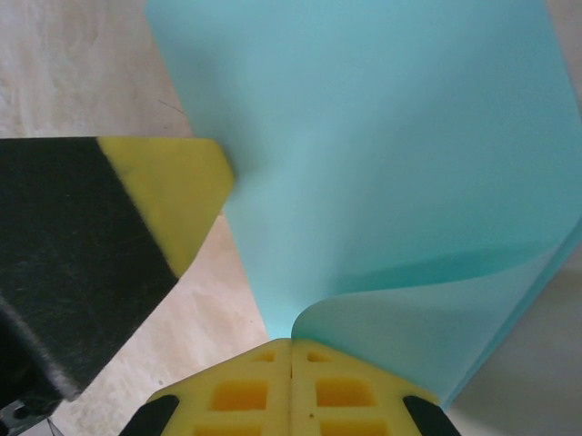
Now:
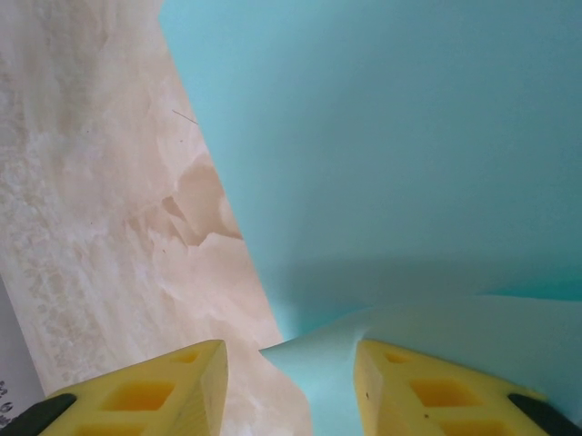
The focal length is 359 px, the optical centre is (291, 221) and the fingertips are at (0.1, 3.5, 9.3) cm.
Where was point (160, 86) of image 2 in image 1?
[146, 76]
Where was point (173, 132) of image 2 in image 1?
[158, 119]
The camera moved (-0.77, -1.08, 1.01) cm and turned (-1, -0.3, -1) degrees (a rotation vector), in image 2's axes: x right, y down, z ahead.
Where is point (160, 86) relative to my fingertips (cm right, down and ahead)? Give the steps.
Match in image 1: (146, 76)
Lens distortion: small
Without the rotation = (146, 76) rotated by (1, 0.3, 1) degrees = (150, 66)
Shift in y = 66 − 86 = -20 px
Pixels from centre = 66 − 221 = -155 px
Depth = (focal length × move down − pixels from centre × move ahead) ÷ shift = (359 × (-1.08) − (-155) × 1.01) ÷ (-20) = (-387.72 − (-156.55)) ÷ (-20) = -231.17 ÷ (-20) = 11.6 cm
Right of the camera = (x − centre x) × depth ÷ focal length = (160 − 291) × 11.6 ÷ 359 = -4.2 cm
Down from the camera = (y − centre y) × depth ÷ focal length = (86 − 221) × 11.6 ÷ 359 = -4.4 cm
From the fingertips = (right, down, depth) − fingertips = (-4.2, -4.4, 11.6) − (0.1, 3.5, 9.3) = (-4.3, -7.9, 2.3) cm
Would closing now pinch that exact spot? no
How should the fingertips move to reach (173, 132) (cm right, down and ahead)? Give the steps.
Match in image 1: (158, 119)
Lens distortion: small
Without the rotation = (158, 119) rotated by (1, 0.3, 1) degrees = (161, 110)
Shift in y = 110 − 132 = -22 px
Pixels from centre = 110 − 221 = -111 px
Depth = (focal length × move down − pixels from centre × move ahead) ÷ shift = (359 × (-1.08) − (-111) × 1.01) ÷ (-22) = (-387.72 − (-112.11)) ÷ (-22) = -275.61 ÷ (-22) = 12.5 cm
Right of the camera = (x − centre x) × depth ÷ focal length = (173 − 291) × 12.5 ÷ 359 = -4.1 cm
Down from the camera = (y − centre y) × depth ÷ focal length = (132 − 221) × 12.5 ÷ 359 = -3.1 cm
From the fingertips = (right, down, depth) − fingertips = (-4.1, -3.1, 12.5) − (0.1, 3.5, 9.3) = (-4.2, -6.6, 3.2) cm
Would closing now pinch that exact spot? no
